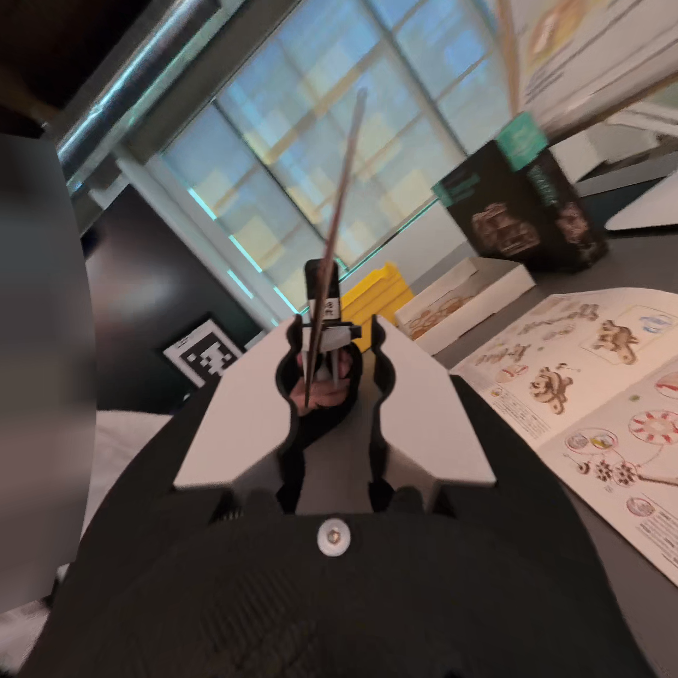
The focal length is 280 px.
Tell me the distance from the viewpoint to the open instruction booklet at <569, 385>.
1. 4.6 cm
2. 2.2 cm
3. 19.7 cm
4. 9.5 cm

3. 19.7 cm

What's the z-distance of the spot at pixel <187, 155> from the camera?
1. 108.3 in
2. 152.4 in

1. 108.3 in

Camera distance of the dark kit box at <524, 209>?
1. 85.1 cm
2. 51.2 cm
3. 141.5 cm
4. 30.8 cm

4. 30.8 cm

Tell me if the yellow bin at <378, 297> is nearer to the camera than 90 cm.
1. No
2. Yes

2. Yes

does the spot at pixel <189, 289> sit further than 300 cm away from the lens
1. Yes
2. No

2. No

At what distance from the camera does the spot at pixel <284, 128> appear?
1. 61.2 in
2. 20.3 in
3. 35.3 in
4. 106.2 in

4. 106.2 in

